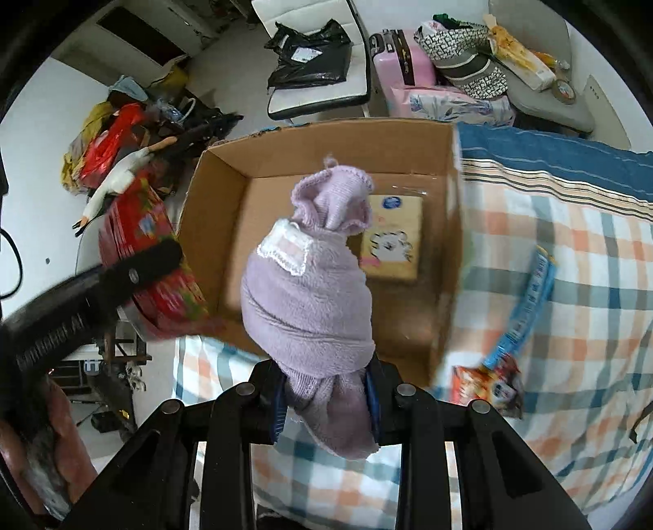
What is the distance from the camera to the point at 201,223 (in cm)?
33.5

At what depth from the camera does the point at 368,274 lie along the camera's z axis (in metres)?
0.27

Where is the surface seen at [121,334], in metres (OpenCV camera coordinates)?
(-1.750, 0.498, 1.605)

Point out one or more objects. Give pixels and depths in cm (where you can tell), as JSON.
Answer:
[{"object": "red packet", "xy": [165, 299]}, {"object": "plaid cloth", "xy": [571, 285]}, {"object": "yellow tissue pack", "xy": [394, 245], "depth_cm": 25.5}, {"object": "rolled lilac knit garment", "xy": [310, 294], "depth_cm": 8.5}]

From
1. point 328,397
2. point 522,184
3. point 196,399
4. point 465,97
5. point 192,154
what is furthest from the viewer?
point 192,154

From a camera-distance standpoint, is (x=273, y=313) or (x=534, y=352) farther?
(x=534, y=352)

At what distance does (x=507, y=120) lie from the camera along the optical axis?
64.4 cm

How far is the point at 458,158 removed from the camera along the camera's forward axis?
18.8cm

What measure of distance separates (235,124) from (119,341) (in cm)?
196.3

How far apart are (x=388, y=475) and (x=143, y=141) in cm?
205.8

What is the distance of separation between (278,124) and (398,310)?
1545 millimetres

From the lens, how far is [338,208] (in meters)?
0.09

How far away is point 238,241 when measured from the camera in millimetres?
390

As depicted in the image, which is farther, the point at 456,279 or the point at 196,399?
the point at 196,399

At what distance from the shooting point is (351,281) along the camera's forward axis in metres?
0.09

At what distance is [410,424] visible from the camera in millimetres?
61

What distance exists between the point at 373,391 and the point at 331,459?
0.947 feet

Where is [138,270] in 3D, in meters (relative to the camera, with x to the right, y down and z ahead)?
(-0.089, -0.003, 0.097)
